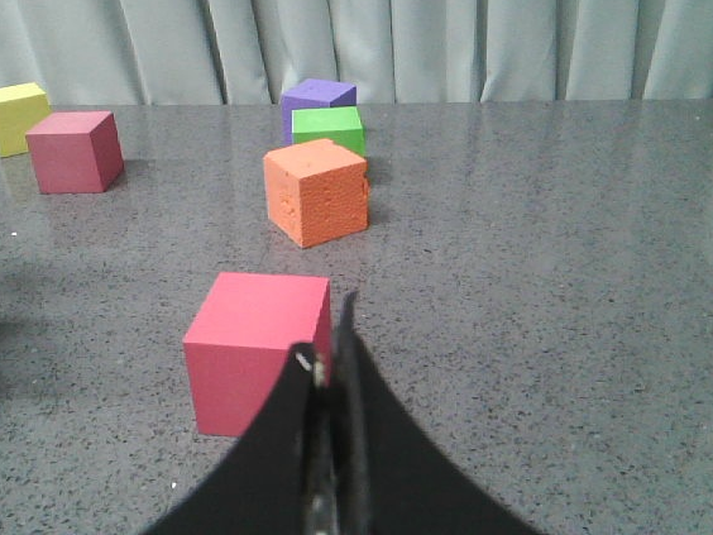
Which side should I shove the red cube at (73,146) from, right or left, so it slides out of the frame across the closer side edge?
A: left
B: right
B: right
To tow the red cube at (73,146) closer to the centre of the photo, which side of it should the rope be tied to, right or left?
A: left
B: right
B: right
